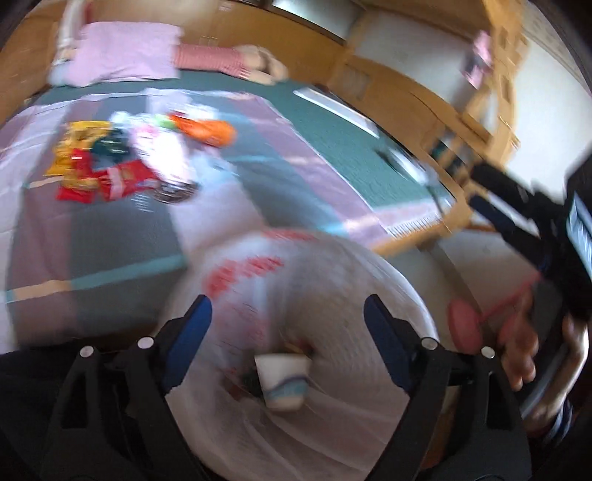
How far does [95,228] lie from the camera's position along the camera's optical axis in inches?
8.55

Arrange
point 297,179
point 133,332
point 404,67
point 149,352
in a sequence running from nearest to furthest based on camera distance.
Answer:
point 149,352, point 133,332, point 297,179, point 404,67

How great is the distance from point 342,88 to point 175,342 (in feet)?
6.597

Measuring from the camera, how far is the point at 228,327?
279 millimetres

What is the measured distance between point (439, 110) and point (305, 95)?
823mm

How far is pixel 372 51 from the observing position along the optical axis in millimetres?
1238

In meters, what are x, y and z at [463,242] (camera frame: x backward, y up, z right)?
(-1.165, -0.030, 1.153)

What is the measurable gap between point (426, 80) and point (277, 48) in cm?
106.2

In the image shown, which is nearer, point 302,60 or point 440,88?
point 440,88

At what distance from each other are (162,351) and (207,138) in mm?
395

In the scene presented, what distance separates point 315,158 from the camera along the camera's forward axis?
0.571 meters

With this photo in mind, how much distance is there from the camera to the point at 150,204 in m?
0.280

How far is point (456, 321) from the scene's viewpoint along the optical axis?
923mm

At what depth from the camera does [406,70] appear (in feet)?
3.649

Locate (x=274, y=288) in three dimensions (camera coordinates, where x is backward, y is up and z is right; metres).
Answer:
(-0.302, -0.068, -0.017)

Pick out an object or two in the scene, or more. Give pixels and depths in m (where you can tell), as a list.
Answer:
- white plastic bag (333,281): 0.311 m
- orange packet (211,130): 0.377 m
- paper cup (283,381)

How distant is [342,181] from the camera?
0.545m

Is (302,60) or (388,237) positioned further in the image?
(302,60)
